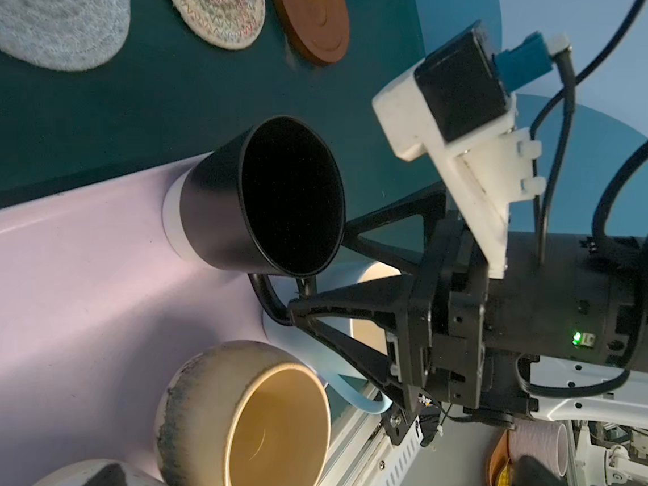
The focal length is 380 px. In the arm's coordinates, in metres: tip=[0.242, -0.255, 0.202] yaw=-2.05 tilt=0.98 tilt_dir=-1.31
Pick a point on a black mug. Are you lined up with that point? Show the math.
Black mug: pixel (217, 210)
Spot straight below the gripper: (72, 382)
Error right in the image ≈ 0.042 m
Error up in the image ≈ 0.088 m
Image right, in the arm's axes = (cos(yaw), sin(yaw)) = (cos(-2.05), sin(-2.05)) = (-0.461, -0.887)
Image up, in the arm's axes = (-sin(yaw), cos(yaw)) = (0.887, -0.461)
Move = error right × image right + error up × image up = 0.042 × (-0.461, -0.887) + 0.088 × (0.887, -0.461) = (0.059, -0.078) m
Target = tip + move = (0.242, -0.255) + (0.059, -0.078) = (0.301, -0.333) m
Distance to move = √(0.059² + (-0.078)²) = 0.098 m
Lined up (within 0.02 m)? 0.098 ≥ 0.02, so no
